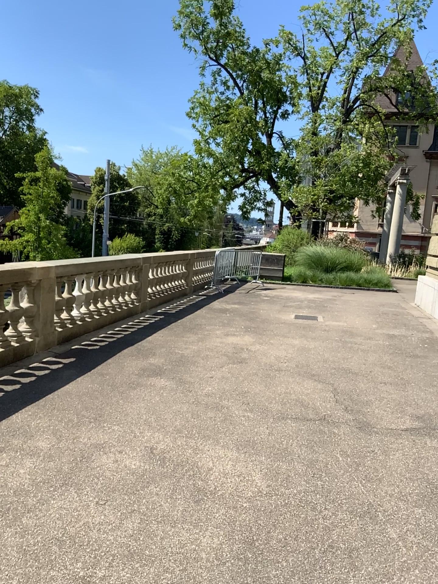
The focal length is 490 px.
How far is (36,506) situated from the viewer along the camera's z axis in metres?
2.75

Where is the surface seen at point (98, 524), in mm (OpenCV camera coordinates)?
(-631, 1257, 2562)

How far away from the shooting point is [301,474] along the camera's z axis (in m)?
3.15

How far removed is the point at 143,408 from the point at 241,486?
58.7 inches

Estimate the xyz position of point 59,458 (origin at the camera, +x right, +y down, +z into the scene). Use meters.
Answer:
(-1.06, 1.16, 3.26)

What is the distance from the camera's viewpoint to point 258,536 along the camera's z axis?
2492 mm

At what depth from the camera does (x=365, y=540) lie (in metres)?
2.53

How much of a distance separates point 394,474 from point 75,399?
8.62 feet

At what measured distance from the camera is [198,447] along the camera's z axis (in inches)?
140

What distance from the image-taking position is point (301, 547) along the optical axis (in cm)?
243

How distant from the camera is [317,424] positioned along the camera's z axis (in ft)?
12.9

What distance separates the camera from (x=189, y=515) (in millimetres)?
2668

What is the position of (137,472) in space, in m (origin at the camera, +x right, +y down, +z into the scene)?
(-0.53, 1.21, 3.16)

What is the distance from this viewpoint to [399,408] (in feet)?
13.8

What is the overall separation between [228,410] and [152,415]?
0.66 meters
